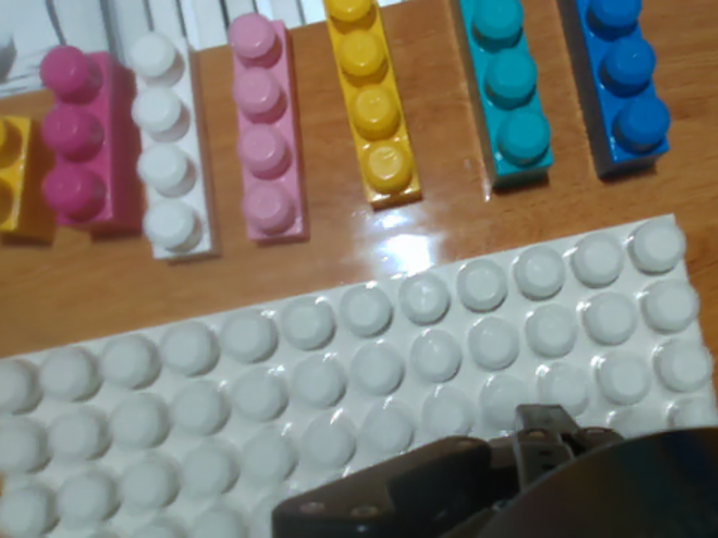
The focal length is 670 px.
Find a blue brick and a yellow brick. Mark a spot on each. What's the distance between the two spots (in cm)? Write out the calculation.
Blue brick: pixel (611, 51), depth ≈ 35.7 cm
Yellow brick: pixel (355, 24), depth ≈ 38.0 cm
Gap across the image ≈ 13.9 cm
Depth gap = 38.0 − 35.7 = 2.3 cm
Total distance = √(gap across the image² + depth gap²) = √(13.9² + 2.3²) = 14.1 cm
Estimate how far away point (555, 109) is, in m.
0.405
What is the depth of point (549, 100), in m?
0.406
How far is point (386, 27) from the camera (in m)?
0.411
